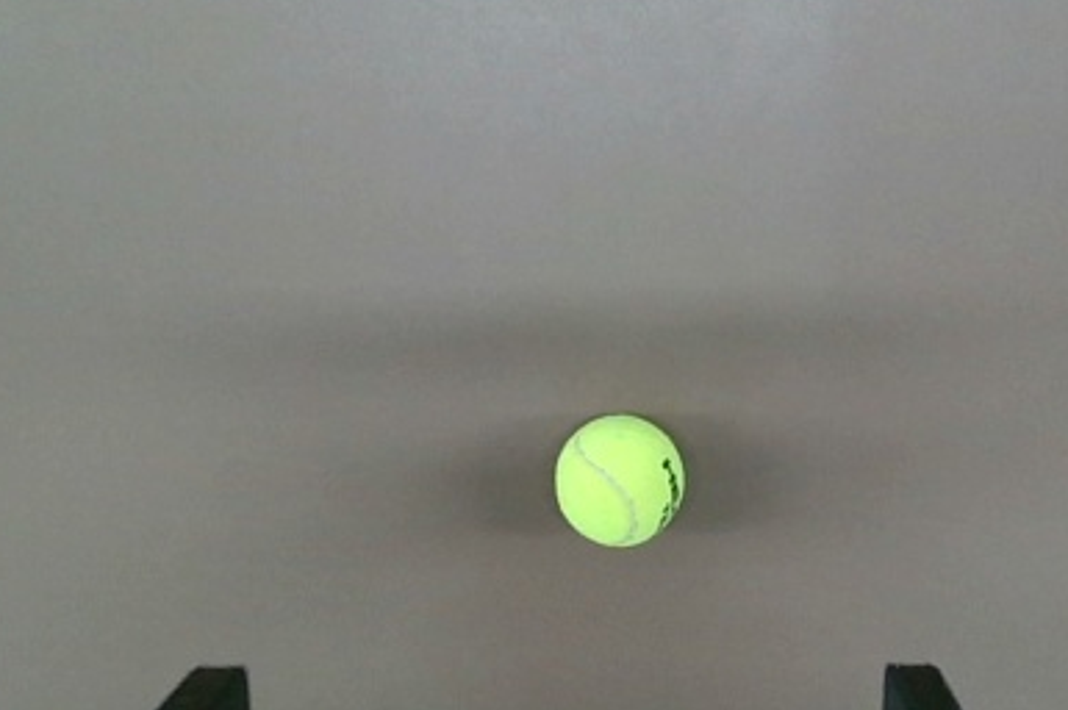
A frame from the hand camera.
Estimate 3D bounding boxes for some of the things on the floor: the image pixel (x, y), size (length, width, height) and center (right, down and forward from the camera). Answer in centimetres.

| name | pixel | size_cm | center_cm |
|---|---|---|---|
| yellow tennis ball | [619, 481] | [6.2, 5.0, 6.6] | [4.4, 5.9, 54.5] |

